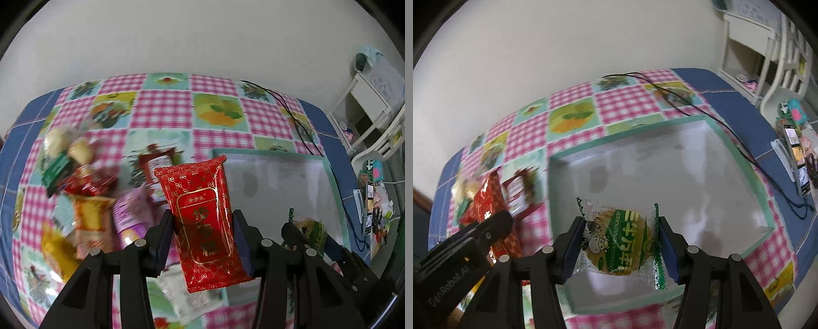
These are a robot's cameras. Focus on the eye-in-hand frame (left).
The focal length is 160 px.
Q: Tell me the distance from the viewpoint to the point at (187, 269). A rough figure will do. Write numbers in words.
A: Eleven centimetres
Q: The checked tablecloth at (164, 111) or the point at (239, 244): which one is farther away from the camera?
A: The checked tablecloth at (164, 111)
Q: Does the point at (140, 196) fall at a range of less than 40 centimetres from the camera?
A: Yes
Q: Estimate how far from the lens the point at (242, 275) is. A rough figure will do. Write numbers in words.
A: Ten centimetres
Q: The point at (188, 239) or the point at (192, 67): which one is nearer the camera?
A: The point at (188, 239)
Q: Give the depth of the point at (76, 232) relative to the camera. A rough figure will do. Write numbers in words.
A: Thirteen centimetres
